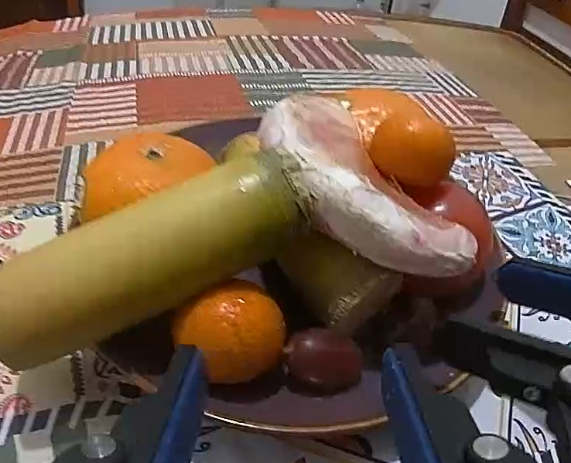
[request] Give an estimate of the distance between pixel (240, 202) and the long green fruit at pixel (134, 257).
[reply] I'd say 3.6 centimeters.
[request] Which object, pixel (42, 327) or pixel (415, 192), has more distance to the camera?
[reply] The more distant is pixel (415, 192).
[request] Depth reading at pixel (279, 49)?
[reply] Somewhere near 95.6 centimeters.
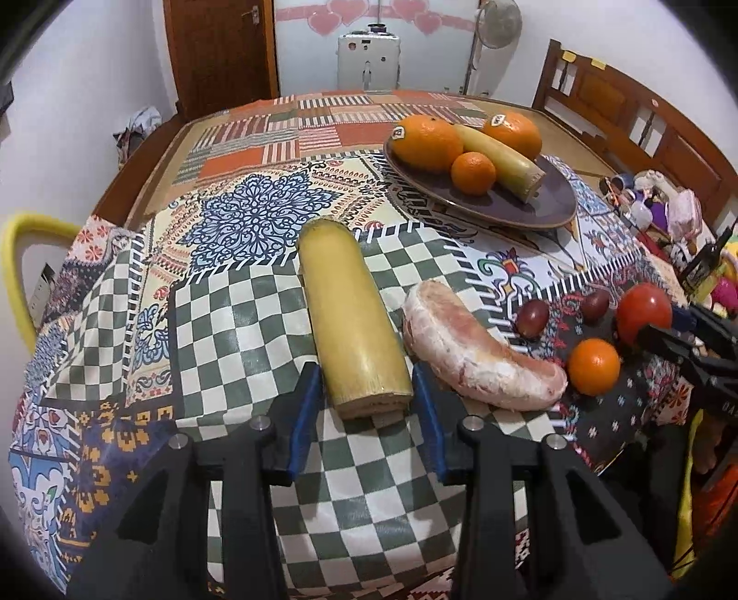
[request] Give an estimate of the distance between pixel (257, 459) and pixel (399, 85).
[reply] I'd say 229.6 centimeters.
[request] Which object, pixel (547, 205) or the green checked cloth at pixel (240, 333), has more distance to the camera?
[reply] The more distant is pixel (547, 205).
[request] Depth reading at pixel (295, 475)?
[reply] Somewhere near 6.4 centimeters.
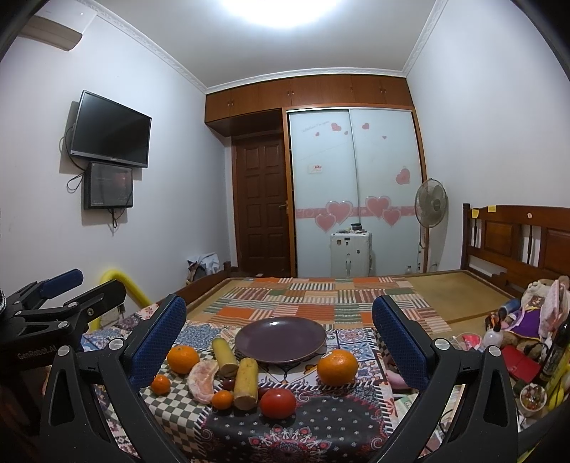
[request] Give an estimate of the distance between pixel (314, 98) and the red tomato at pixel (278, 402).
[reply] I'd say 263.5 centimeters.
[request] Which object, pixel (314, 98) or pixel (174, 99), has more distance to the camera?
[reply] The more distant is pixel (314, 98).
[request] Depth reading at the empty dark purple plate at pixel (281, 339)?
[reply] Somewhere near 44.9 centimeters.
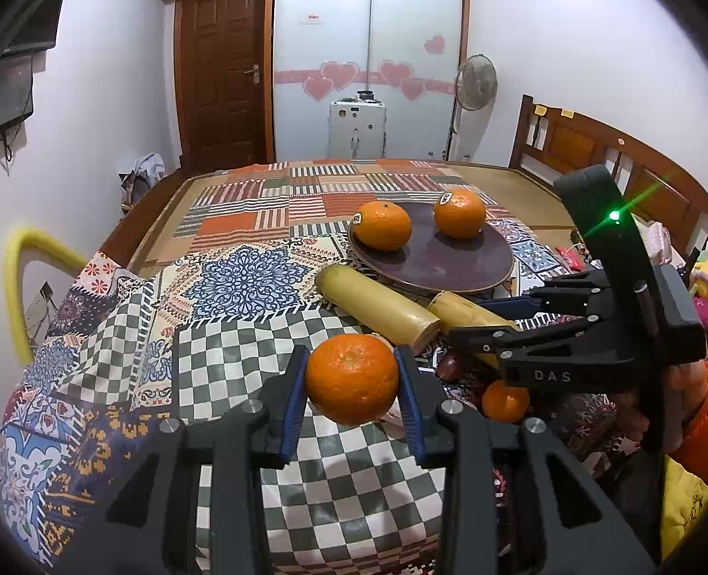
[request] Give an estimate of the distance between the purple plate at pixel (467, 273) and the patterned cloth at pixel (243, 279).
[reply] I'd say 24.1 centimeters.
[request] Which object, pixel (405, 106) or the purple plate at pixel (467, 273), has more distance to the camera?
[reply] The more distant is pixel (405, 106).
[request] Depth reading at pixel (583, 184)?
[reply] Somewhere near 8.5 centimeters.
